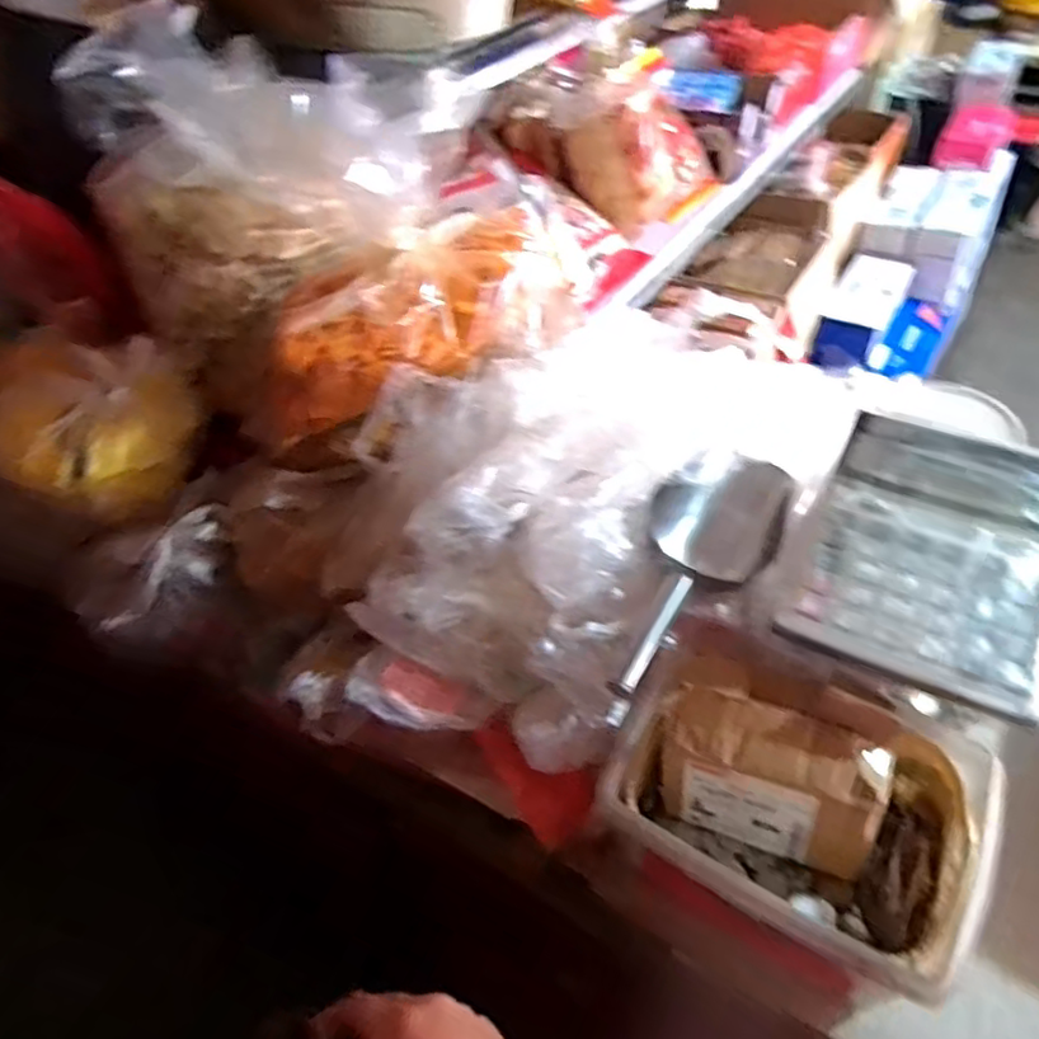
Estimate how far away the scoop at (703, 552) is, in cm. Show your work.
Opposite edges: (795, 490), (611, 688)
Actual size ≈ 19.2 cm
Size in the image = √((795 - 611)² + (688 - 490)²) = 270 px
Focal length ≈ 740 px
Depth = focal length · actual size / size in the image = 740 · 19.2 / 270 = 52.6 cm
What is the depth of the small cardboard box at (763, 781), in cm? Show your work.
Opposite edges: (659, 727), (887, 809)
Actual size ≈ 14.6 cm
Size in the image = √((887 - 659)² + (809 - 727)²) = 242 px
Depth = focal length · actual size / size in the image = 740 · 14.6 / 242 = 44.6 cm
